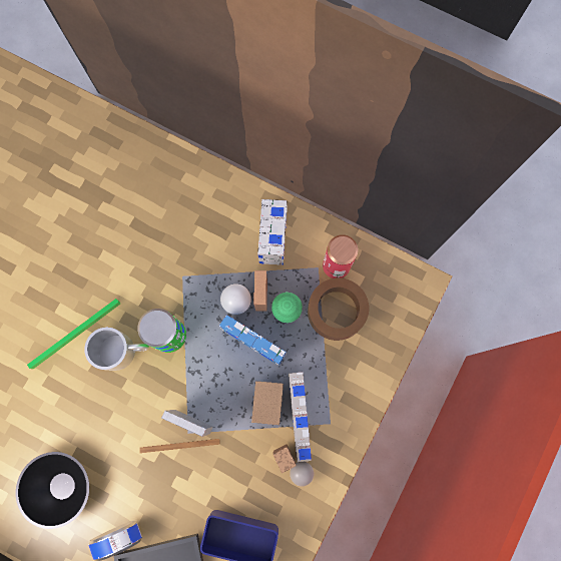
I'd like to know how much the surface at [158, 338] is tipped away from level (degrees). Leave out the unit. 1
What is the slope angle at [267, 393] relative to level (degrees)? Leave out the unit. 0
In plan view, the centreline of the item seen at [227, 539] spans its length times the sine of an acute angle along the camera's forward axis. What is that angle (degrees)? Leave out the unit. 13
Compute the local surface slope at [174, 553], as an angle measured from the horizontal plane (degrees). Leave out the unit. 0
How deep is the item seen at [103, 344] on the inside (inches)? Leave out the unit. 3
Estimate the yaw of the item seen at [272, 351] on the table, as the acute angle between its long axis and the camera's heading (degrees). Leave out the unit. 57
